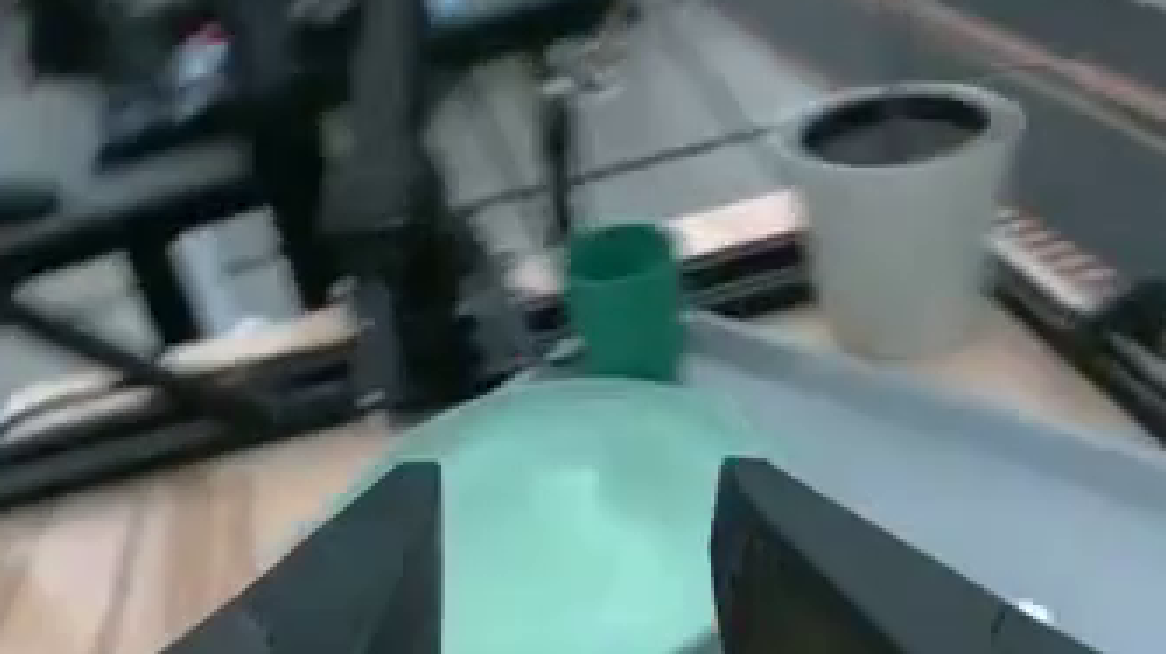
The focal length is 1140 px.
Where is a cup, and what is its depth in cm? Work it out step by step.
Location: (625, 302)
Edges: (625, 222), (625, 375)
Apparent size = 375 - 222 = 153 px
True size ~ 10.3 cm
Distance = focal length * true size / apparent size = 1140 * 10.3 / 153 = 76.7 cm
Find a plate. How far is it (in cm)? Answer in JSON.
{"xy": [572, 554], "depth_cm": 63.7}
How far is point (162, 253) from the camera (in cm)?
121.7
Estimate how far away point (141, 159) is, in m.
1.288
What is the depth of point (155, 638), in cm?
65.3
